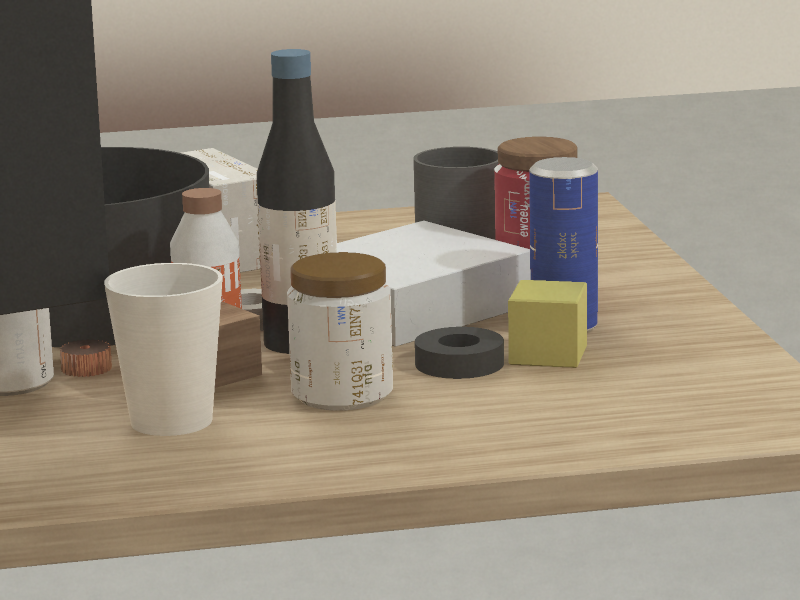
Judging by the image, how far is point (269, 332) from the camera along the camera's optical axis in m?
1.79

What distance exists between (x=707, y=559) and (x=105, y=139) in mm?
3168

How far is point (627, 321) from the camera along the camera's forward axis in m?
1.84

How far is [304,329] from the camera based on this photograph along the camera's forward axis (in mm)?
1645

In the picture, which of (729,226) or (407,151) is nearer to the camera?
(729,226)

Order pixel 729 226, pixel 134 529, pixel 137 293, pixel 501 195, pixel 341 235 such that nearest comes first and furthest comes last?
pixel 134 529
pixel 137 293
pixel 501 195
pixel 341 235
pixel 729 226

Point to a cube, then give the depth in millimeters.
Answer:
(547,323), 1730 millimeters

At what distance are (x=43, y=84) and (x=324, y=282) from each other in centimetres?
24.0

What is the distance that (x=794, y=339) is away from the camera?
450.1cm

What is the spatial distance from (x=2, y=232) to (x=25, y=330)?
0.12 meters

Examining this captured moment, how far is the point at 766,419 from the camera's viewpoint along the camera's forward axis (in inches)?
63.83

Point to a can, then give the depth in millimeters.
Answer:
[565,225], 1778 millimeters

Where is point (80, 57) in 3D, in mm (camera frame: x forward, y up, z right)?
(1582, 167, -220)

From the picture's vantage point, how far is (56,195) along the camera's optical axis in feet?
5.25

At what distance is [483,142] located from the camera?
20.150ft

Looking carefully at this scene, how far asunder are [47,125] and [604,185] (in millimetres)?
4162

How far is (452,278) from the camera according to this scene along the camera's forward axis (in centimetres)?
182.0

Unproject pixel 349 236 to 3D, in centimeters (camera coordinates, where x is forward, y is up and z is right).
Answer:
(210.2, 5.8, -4.6)

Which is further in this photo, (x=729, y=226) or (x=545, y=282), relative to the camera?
(x=729, y=226)
